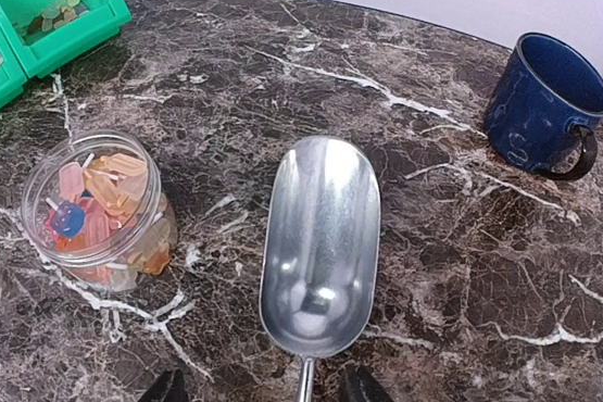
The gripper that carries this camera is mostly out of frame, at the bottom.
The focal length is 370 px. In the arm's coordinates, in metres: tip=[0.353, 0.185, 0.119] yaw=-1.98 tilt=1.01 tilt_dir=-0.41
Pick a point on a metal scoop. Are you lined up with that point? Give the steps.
Metal scoop: at (319, 248)
Where the gripper would land if it went straight down: (265, 393)
Error right in the picture ≈ 0.027 m
Error up in the picture ≈ 0.068 m
Picture right, in the arm's axes = (cos(yaw), sin(yaw)) = (cos(-1.98), sin(-1.98)) = (-0.398, -0.917)
Picture up, in the arm's axes = (-sin(yaw), cos(yaw)) = (0.917, -0.398)
Move = error right × picture right + error up × picture up = 0.027 × (-0.398, -0.917) + 0.068 × (0.917, -0.398) = (0.052, -0.052) m
New position = tip + move = (0.353, 0.185) + (0.052, -0.052) = (0.405, 0.133) m
Distance to move = √(0.052² + (-0.052)²) = 0.074 m
Lined up (within 0.02 m)? 0.074 ≥ 0.02, so no
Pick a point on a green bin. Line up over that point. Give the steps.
Green bin: at (72, 39)
Where the gripper would land if it went straight down: (265, 393)
Error right in the picture ≈ -0.186 m
Error up in the picture ≈ 0.286 m
Picture right, in the arm's axes = (cos(yaw), sin(yaw)) = (cos(-1.98), sin(-1.98)) = (-0.398, -0.917)
Picture up, in the arm's axes = (-sin(yaw), cos(yaw)) = (0.917, -0.398)
Move = error right × picture right + error up × picture up = -0.186 × (-0.398, -0.917) + 0.286 × (0.917, -0.398) = (0.336, 0.057) m
New position = tip + move = (0.353, 0.185) + (0.336, 0.057) = (0.689, 0.242) m
Distance to move = √(0.336² + 0.057²) = 0.341 m
Already lined up (within 0.02 m)? 0.341 ≥ 0.02, so no
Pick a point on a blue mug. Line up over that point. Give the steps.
Blue mug: at (539, 101)
Where the gripper would land if it went straight down: (265, 393)
Error right in the picture ≈ 0.192 m
Error up in the picture ≈ 0.157 m
Picture right, in the arm's axes = (cos(yaw), sin(yaw)) = (cos(-1.98), sin(-1.98)) = (-0.398, -0.917)
Picture up, in the arm's axes = (-sin(yaw), cos(yaw)) = (0.917, -0.398)
Move = error right × picture right + error up × picture up = 0.192 × (-0.398, -0.917) + 0.157 × (0.917, -0.398) = (0.068, -0.239) m
New position = tip + move = (0.353, 0.185) + (0.068, -0.239) = (0.421, -0.054) m
Distance to move = √(0.068² + (-0.239)²) = 0.248 m
Already lined up (within 0.02 m)? 0.248 ≥ 0.02, so no
